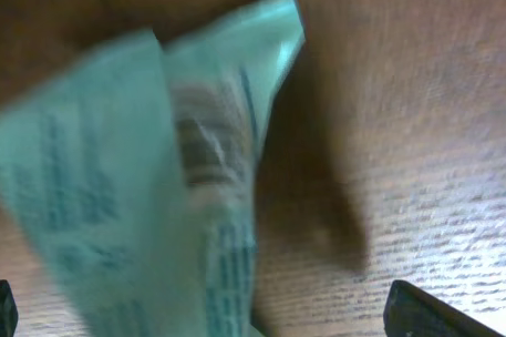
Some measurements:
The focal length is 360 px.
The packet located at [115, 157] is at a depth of 2.7in.
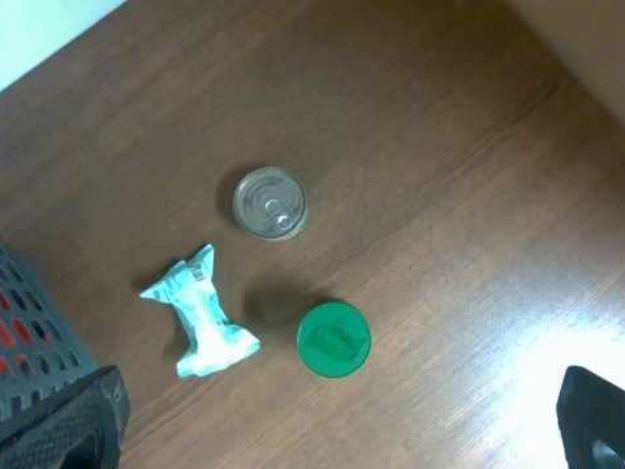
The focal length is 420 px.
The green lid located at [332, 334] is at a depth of 14.6in.
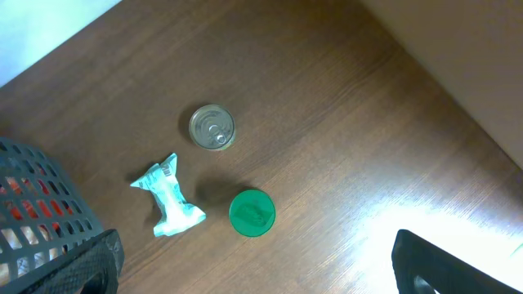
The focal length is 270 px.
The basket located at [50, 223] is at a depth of 12.9in.
